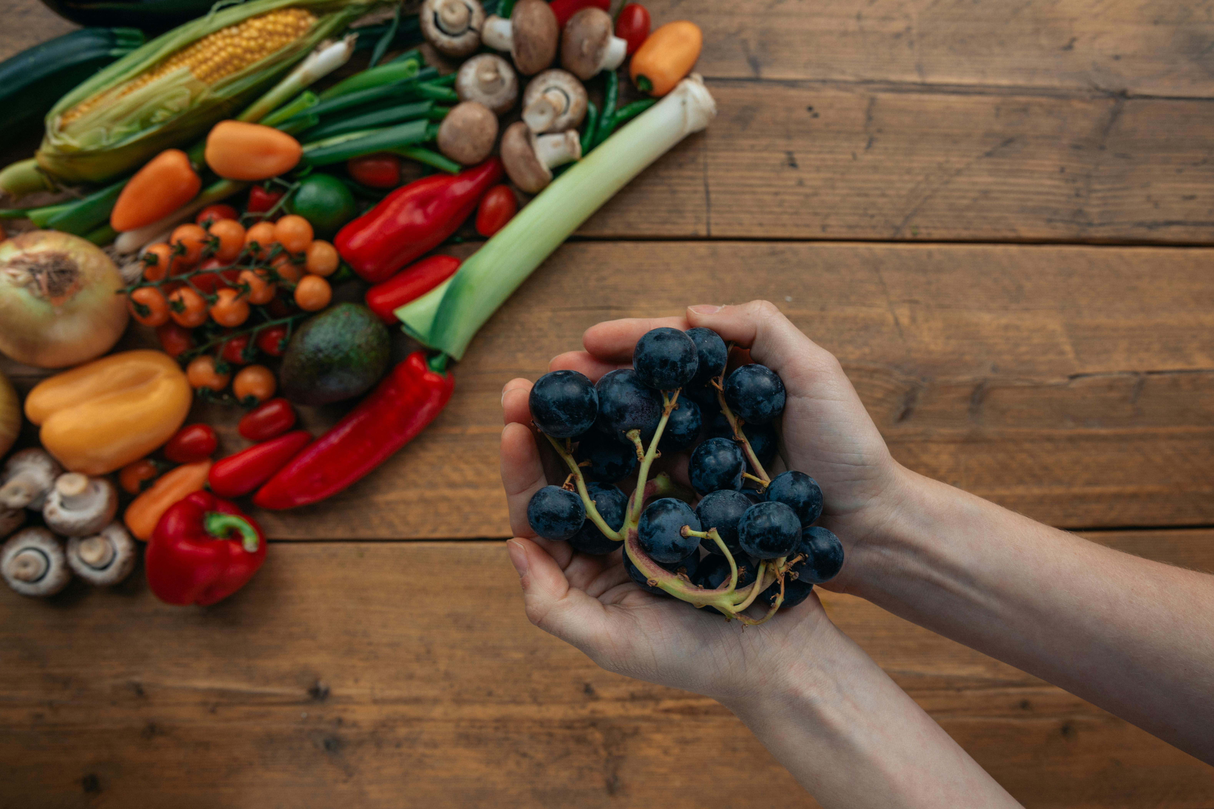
Q: The yellow bell pepper @ (x=109, y=410) width?
A) 39 mm
B) 23 mm
C) 14 mm
D) 66 mm
A: D
Q: The avocado width?
A) 211 mm
B) 106 mm
C) 27 mm
D) 54 mm
A: D
Q: The brown mushroom @ (x=535, y=155) width?
A) 43 mm
B) 26 mm
A: A
Q: The bunch of dark grapes width?
A) 371 mm
B) 197 mm
C) 698 mm
D) 105 mm
A: D
